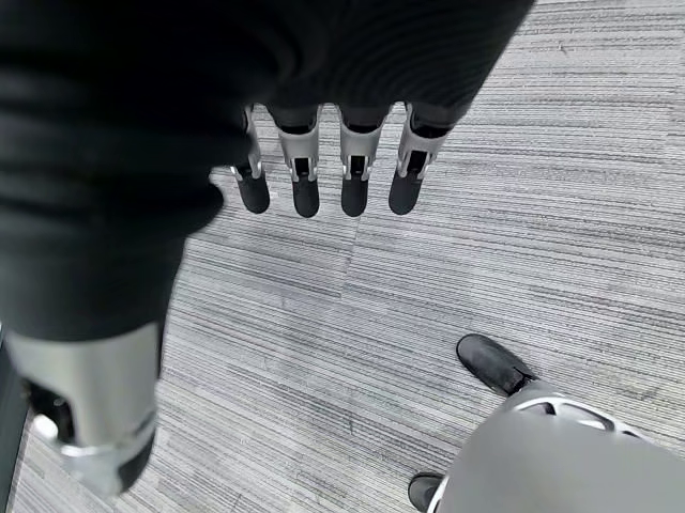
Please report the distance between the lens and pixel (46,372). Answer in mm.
60mm
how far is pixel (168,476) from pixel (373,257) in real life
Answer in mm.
658mm
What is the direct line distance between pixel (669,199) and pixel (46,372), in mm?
683mm
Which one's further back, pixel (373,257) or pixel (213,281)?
pixel (213,281)
